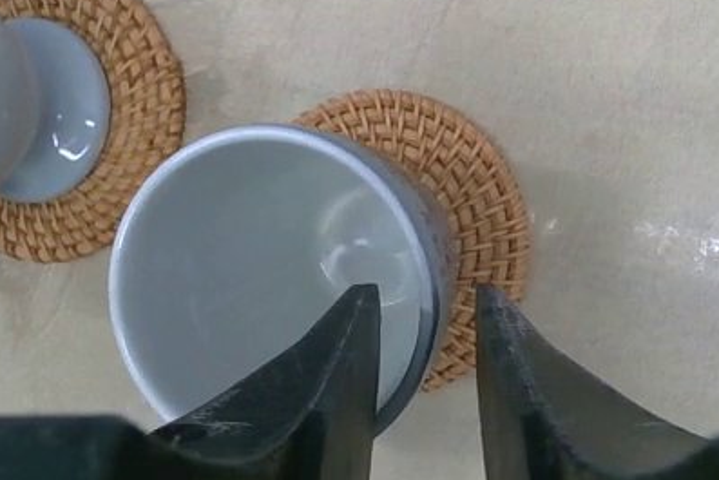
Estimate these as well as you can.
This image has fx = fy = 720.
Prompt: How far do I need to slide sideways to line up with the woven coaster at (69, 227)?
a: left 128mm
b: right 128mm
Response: a

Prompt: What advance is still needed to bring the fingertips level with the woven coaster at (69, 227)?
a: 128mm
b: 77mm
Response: b

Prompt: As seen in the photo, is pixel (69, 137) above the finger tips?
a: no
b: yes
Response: b

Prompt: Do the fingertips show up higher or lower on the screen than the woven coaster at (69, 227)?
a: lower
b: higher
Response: a

